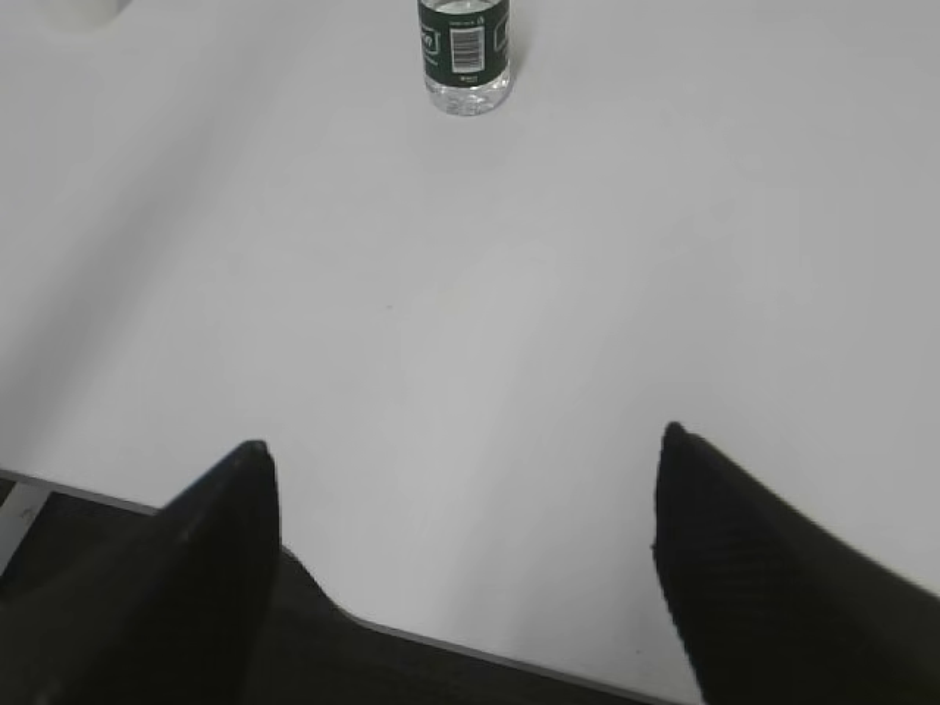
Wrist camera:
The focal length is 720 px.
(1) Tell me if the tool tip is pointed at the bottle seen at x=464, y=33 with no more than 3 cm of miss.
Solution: No
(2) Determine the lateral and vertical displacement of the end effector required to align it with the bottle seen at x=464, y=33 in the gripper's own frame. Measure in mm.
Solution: 6 mm to the right; 54 mm up.
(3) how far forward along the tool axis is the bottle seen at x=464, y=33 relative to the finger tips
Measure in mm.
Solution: Approx. 362 mm.
